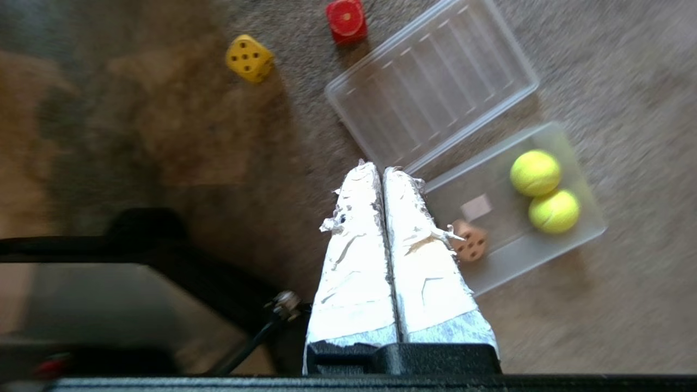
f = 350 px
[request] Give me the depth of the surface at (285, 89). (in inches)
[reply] 21.3 in.
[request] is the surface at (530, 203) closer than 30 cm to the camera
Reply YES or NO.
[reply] NO.
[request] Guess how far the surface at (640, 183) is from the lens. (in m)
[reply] 0.552 m.
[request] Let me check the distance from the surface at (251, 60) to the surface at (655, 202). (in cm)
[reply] 66.0 cm.
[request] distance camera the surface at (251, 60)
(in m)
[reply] 0.486 m.
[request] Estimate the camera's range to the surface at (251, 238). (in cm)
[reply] 59.4 cm.
